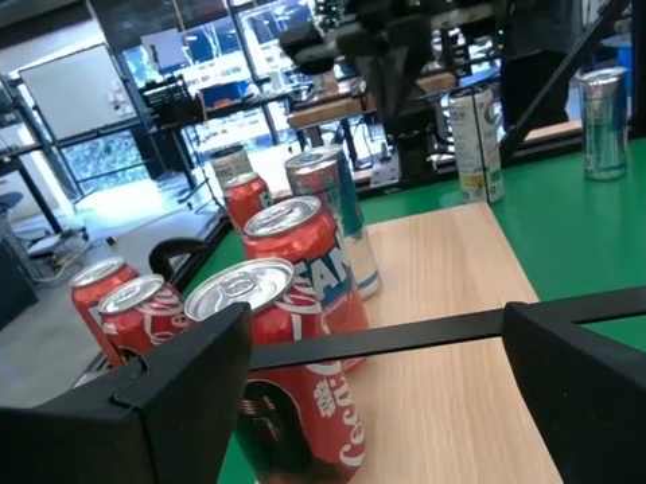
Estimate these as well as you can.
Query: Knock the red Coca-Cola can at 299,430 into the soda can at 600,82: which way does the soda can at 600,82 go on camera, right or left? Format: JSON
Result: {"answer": "right"}
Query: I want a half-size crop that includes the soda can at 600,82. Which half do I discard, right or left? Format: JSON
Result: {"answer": "left"}
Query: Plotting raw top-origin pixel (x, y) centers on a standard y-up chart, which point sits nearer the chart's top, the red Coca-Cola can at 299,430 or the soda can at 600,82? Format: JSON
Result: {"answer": "the red Coca-Cola can"}
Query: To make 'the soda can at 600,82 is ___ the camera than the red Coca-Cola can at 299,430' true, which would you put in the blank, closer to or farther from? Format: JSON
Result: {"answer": "farther from"}
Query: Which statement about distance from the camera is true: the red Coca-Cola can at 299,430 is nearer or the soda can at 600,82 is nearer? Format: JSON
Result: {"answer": "the red Coca-Cola can is nearer"}
